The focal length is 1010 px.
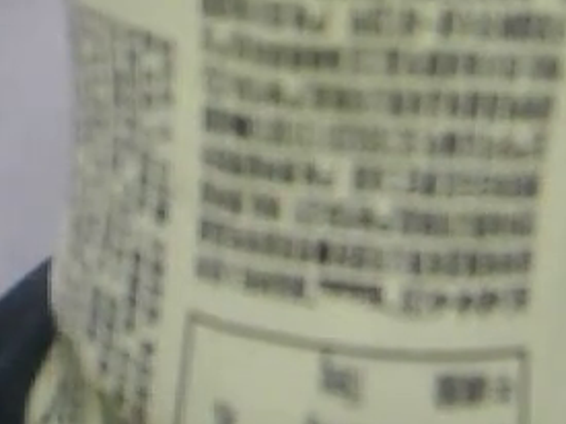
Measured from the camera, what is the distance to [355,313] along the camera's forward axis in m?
0.07

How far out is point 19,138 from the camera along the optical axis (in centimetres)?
22.3

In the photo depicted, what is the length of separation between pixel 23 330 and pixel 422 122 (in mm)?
51

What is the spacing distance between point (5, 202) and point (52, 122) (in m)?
0.02

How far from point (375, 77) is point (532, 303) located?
0.064 ft

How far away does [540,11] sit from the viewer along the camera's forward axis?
62mm

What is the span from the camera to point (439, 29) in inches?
2.42

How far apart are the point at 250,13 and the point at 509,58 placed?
0.02m

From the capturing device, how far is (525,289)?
0.227ft

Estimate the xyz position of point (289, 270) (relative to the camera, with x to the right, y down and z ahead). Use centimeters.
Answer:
(0.0, 0.4, 6.9)

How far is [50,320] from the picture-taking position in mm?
101

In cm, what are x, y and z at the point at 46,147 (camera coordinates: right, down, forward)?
(-5.1, -1.4, 22.3)

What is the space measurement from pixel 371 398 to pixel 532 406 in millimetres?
12

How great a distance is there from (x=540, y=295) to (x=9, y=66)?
168 mm

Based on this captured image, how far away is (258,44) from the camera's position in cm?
6.4

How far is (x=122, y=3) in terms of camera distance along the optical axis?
0.07m

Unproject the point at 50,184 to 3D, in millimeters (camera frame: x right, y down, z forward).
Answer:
(-51, -6, 227)

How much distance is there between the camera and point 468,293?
0.07m
